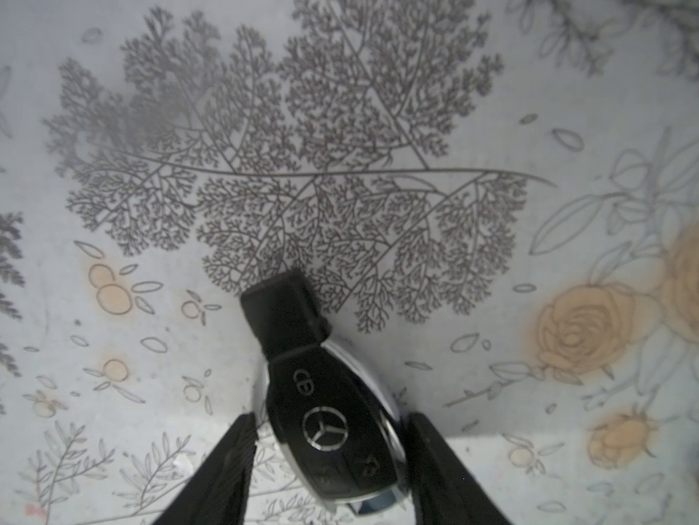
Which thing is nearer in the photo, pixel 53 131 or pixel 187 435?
pixel 53 131

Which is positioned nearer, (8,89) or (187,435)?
(8,89)

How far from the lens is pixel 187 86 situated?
0.07 metres

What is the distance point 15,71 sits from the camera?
0.237ft

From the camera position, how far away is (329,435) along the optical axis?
0.09 m

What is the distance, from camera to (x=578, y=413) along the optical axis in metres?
0.10

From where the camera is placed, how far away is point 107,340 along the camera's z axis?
0.298 feet

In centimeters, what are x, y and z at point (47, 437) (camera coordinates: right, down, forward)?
(-11.1, 6.0, 10.0)

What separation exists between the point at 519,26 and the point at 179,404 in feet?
0.46

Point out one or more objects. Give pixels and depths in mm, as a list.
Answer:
- car key [325,409]: 84 mm

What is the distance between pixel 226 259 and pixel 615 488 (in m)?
0.14

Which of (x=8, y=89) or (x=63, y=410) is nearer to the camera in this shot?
(x=8, y=89)

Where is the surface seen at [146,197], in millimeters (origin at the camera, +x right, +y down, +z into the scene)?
(-58, -17, 80)

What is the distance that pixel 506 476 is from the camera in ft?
0.34

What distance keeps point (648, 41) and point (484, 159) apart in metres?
0.04

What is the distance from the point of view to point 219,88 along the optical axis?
2.91 inches

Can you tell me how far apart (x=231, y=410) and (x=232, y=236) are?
0.182 ft

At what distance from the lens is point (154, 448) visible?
0.10 m
